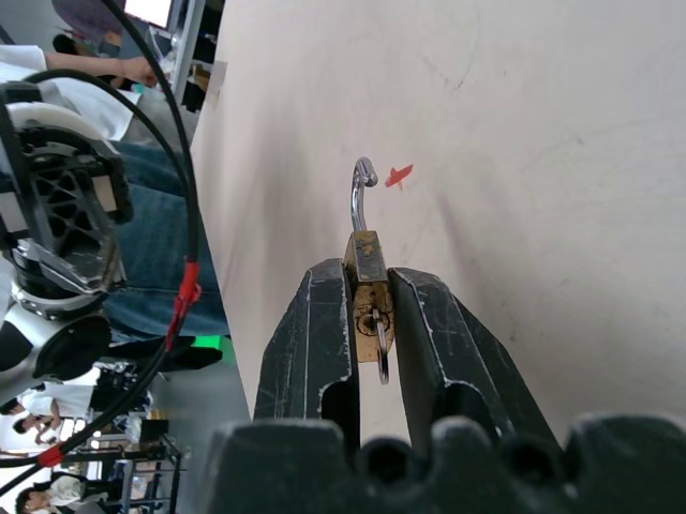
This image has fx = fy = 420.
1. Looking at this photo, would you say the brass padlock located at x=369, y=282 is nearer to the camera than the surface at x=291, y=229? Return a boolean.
True
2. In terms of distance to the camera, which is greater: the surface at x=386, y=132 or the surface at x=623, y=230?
Between the surface at x=386, y=132 and the surface at x=623, y=230, the object deeper in the scene is the surface at x=386, y=132.
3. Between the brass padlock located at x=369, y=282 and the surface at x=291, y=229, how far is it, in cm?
Taking depth into account, the surface at x=291, y=229 and the brass padlock located at x=369, y=282 are 15.8 cm apart.
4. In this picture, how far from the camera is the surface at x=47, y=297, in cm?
From where the picture was taken, the surface at x=47, y=297 is about 29.8 cm away.
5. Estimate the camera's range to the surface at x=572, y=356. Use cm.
From the look of it, the surface at x=572, y=356 is 9.4 cm from the camera.
